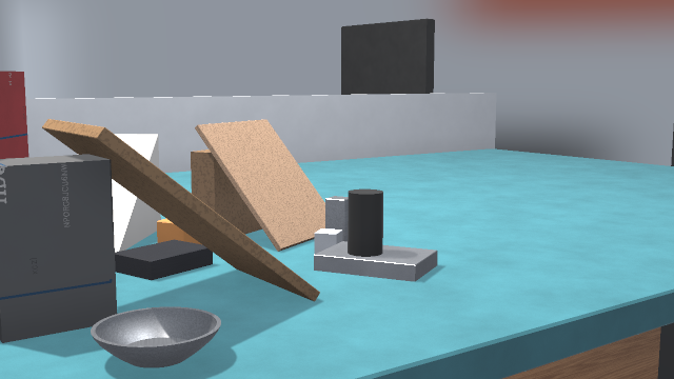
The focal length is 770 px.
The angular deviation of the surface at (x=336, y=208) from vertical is 0°.
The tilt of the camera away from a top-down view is 82°.
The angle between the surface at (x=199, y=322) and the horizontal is 49°.
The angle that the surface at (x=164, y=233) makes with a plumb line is 0°.
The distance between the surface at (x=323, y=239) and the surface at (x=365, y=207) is 9.0 cm.
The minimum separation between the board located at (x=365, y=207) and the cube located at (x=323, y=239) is 0.4 cm.
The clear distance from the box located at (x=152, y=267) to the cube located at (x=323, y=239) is 10.4 cm.
